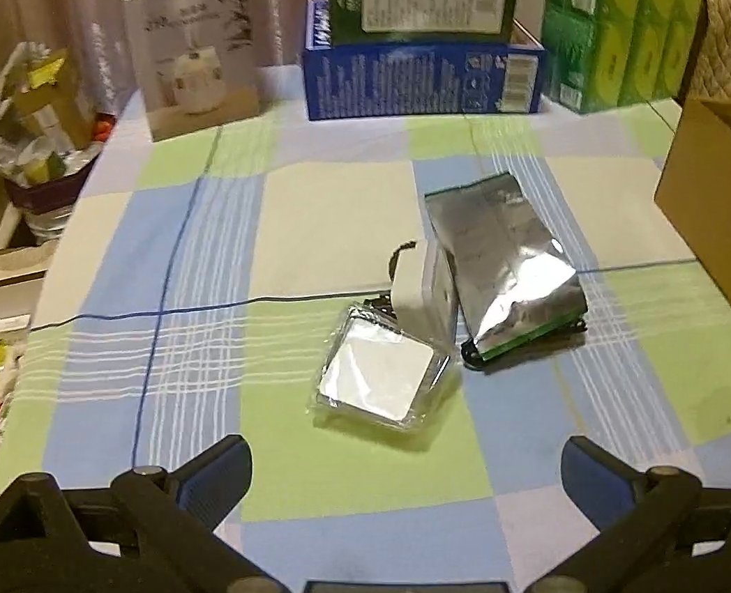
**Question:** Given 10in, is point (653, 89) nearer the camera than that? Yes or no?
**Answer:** No

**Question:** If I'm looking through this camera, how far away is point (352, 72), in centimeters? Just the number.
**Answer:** 53.7

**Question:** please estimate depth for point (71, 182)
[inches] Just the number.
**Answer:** 37.7

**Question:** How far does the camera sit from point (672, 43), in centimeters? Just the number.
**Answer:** 58.3

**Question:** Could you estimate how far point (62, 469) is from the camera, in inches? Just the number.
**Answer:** 11.6

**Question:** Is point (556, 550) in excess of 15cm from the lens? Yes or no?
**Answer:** Yes

